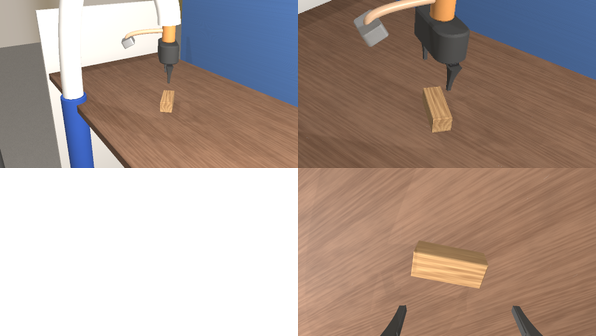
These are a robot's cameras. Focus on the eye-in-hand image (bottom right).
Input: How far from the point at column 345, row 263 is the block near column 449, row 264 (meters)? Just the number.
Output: 0.167
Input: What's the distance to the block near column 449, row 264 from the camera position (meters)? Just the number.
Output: 0.204
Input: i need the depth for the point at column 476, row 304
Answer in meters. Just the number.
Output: 0.282
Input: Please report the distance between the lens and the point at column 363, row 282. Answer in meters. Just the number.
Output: 0.268
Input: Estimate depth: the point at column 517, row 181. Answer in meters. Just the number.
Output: 0.192
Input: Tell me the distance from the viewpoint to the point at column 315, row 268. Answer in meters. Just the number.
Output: 0.257
